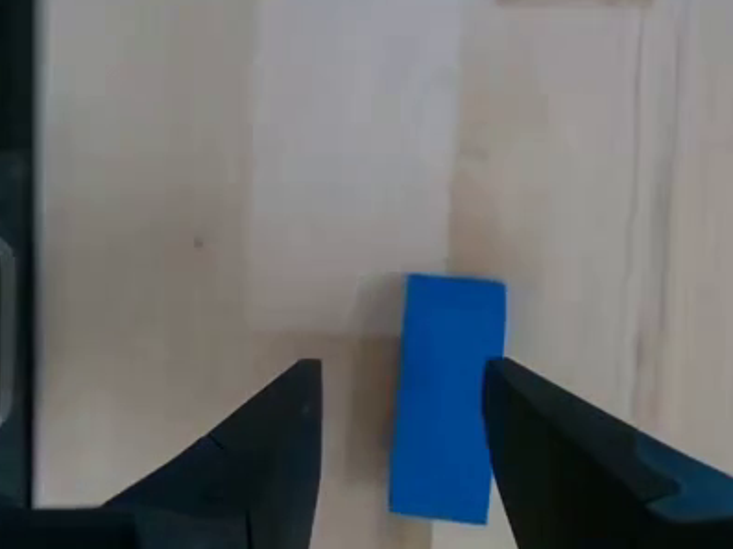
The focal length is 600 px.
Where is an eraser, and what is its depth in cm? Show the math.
Position in the image: (447, 396)
Opposite edges: (436, 518), (457, 275)
Apparent size = √((457 - 436)² + (518 - 275)²) = 244 px
Actual size ≈ 5.1 cm
Depth = focal length · actual size / apparent size = 600 · 5.1 / 244 = 12.5 cm
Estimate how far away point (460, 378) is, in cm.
12.6
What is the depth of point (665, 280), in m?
0.123
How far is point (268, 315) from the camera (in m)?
0.134
